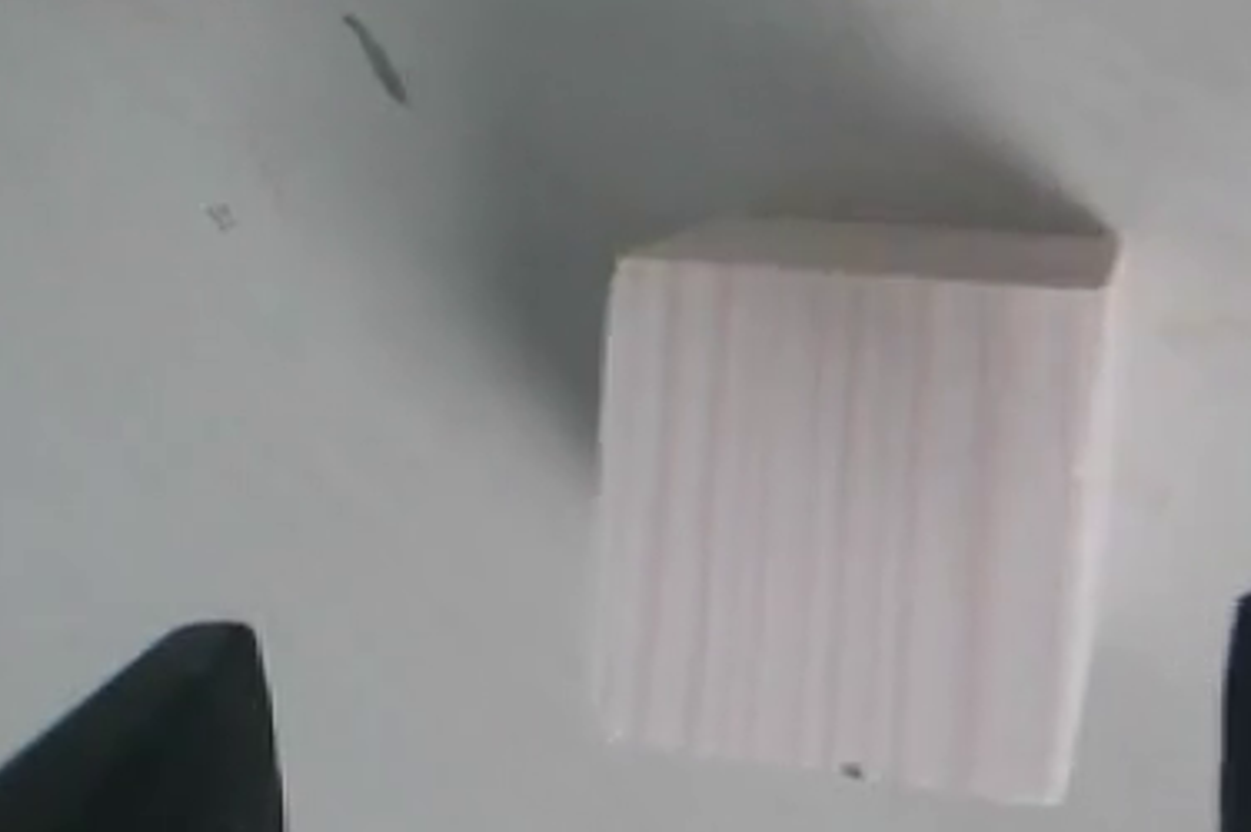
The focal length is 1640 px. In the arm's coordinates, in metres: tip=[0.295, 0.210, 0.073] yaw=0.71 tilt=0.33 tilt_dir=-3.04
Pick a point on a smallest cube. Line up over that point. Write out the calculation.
Smallest cube: at (846, 411)
Where the gripper would land: (844, 555)
Offset right in the image ≈ -0.001 m
Offset up in the image ≈ 0.014 m
Image right, in the arm's axes = (cos(yaw), sin(yaw)) = (cos(0.71), sin(0.71)) = (0.758, 0.652)
Image up, in the arm's axes = (-sin(yaw), cos(yaw)) = (-0.652, 0.758)
Move = offset right × image right + offset up × image up = -0.001 × (0.758, 0.652) + 0.014 × (-0.652, 0.758) = (-0.010, 0.010) m
Goal = tip + move = (0.295, 0.210) + (-0.010, 0.010) = (0.285, 0.220) m
Length of the move = √((-0.010)² + 0.010²) = 0.014 m
Lined up before moving (within 0.02 m)? 0.014 < 0.02, so yes
